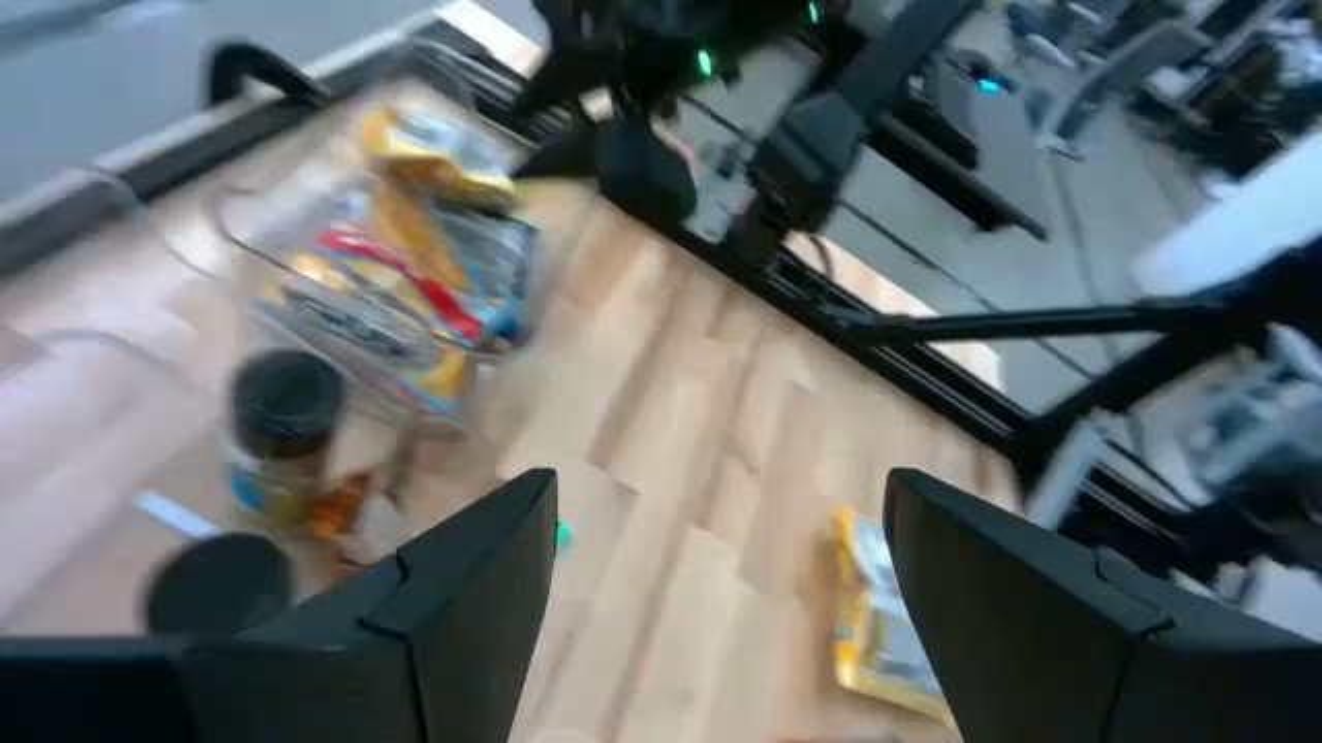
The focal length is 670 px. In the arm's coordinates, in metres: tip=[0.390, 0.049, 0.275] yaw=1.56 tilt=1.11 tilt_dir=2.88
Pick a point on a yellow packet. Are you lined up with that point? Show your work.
Yellow packet: pixel (883, 669)
Spot straight below the gripper: below the picture
Gap right in the picture ≈ 0.273 m
Gap up in the picture ≈ 0.080 m
Picture right, in the arm's axes = (cos(yaw), sin(yaw)) = (cos(1.56), sin(1.56)) = (0.011, 1.000)
Picture up, in the arm's axes = (-sin(yaw), cos(yaw)) = (-1.000, 0.011)
Move = gap right × picture right + gap up × picture up = 0.273 × (0.011, 1.000) + 0.080 × (-1.000, 0.011) = (-0.077, 0.274) m
Goal = tip + move = (0.390, 0.049) + (-0.077, 0.274) = (0.313, 0.323) m
Distance to move = √((-0.077)² + 0.274²) = 0.285 m
Lined up (within 0.02 m)? 0.285 ≥ 0.02, so no
